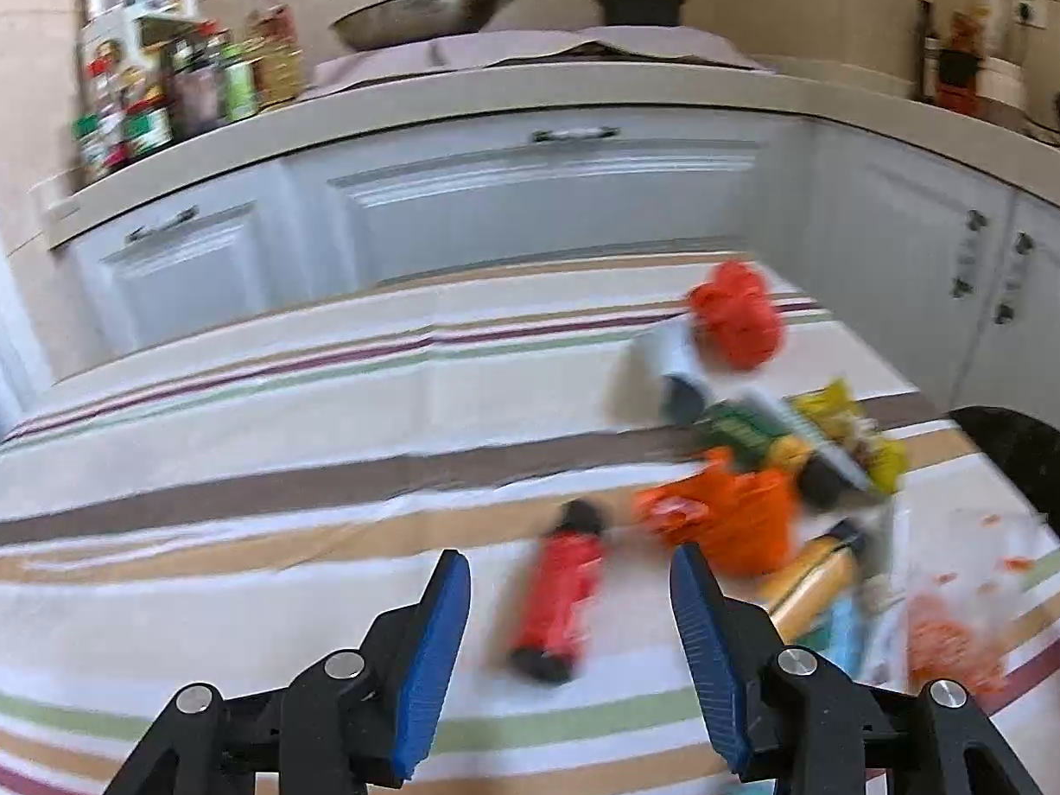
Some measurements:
- Would the orange crumpled bag at (744, 516) mostly fit inside a crop of the image's right half?
- Yes
- Applying a synthetic depth-of-field filter focused right near the lens, which would lose more detail, the red wrapper or the wok?
- The wok
